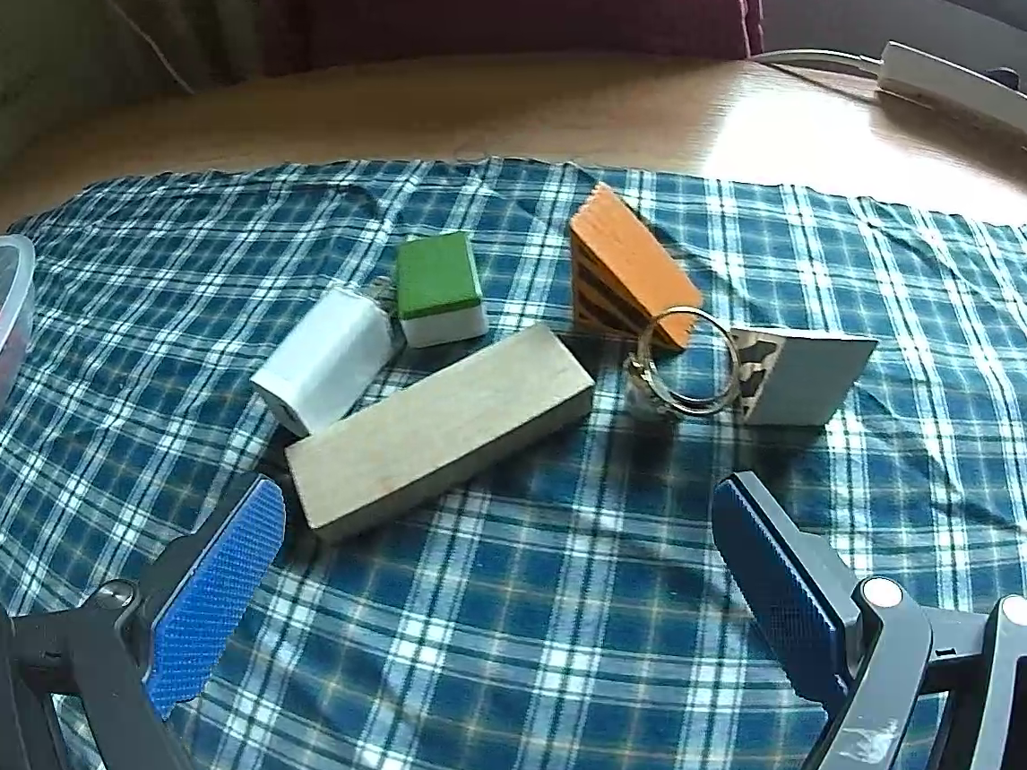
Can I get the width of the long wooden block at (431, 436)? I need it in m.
0.032 m
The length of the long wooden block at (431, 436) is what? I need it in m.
0.091 m
